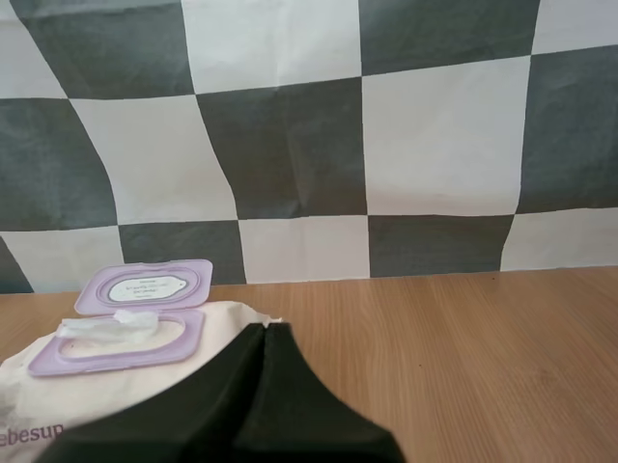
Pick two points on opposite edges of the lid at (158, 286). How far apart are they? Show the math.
Physical size ≈ 11.1 cm
Opposite edges: (81, 292), (210, 282)
Apparent size = √((210 - 81)² + (292 - 282)²) = 129 px
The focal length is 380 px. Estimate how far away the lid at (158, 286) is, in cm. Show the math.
Depth = focal length · physical size / apparent size = 380 · 11.1 / 129 = 32.7 cm
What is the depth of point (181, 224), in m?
0.466
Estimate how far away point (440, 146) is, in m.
0.383
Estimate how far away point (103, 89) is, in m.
0.378
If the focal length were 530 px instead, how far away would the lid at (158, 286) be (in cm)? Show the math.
Depth = focal length · physical size / apparent size = 530 · 11.1 / 129 = 45.6 cm
